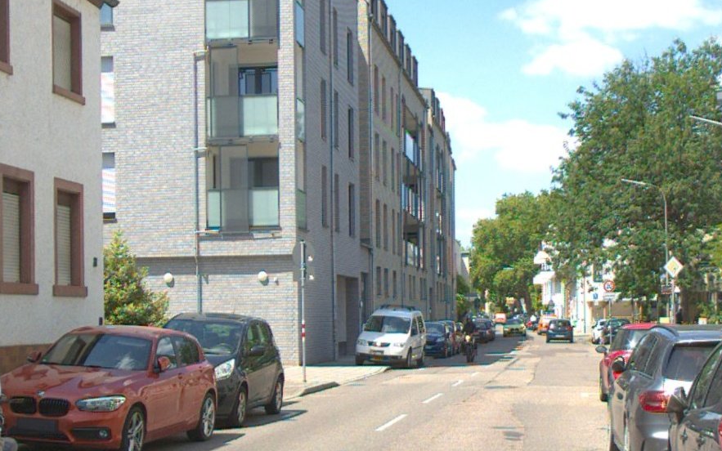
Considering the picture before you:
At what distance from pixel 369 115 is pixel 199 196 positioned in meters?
17.6

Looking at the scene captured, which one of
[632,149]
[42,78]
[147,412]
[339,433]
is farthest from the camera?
[632,149]

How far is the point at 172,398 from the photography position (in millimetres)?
16072

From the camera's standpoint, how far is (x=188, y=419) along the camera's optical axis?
55.3 ft

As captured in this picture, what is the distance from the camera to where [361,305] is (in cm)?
5349

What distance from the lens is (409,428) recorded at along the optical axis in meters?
17.7

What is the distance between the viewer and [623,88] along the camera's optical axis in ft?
264

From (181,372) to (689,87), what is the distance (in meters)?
67.3

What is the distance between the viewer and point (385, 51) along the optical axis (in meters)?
63.2

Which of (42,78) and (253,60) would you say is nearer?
(42,78)

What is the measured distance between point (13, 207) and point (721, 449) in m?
15.7

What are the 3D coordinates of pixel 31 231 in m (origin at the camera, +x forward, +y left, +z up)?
(20.71, 5.15, -0.09)

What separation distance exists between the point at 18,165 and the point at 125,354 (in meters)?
4.07

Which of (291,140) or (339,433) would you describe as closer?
(339,433)

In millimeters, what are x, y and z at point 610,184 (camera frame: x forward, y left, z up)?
(78561, -14790, 2301)

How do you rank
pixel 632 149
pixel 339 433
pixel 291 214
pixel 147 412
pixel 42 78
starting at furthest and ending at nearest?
pixel 632 149 → pixel 291 214 → pixel 42 78 → pixel 339 433 → pixel 147 412

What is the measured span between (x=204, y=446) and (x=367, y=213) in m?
41.2

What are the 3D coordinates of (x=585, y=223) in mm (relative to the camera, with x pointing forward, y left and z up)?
(79923, -13547, 90)

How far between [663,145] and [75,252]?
195 ft

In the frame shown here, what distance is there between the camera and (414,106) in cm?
7664

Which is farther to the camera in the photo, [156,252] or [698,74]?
[698,74]

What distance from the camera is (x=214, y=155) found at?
42.6 m

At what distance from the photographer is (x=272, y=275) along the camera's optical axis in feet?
134
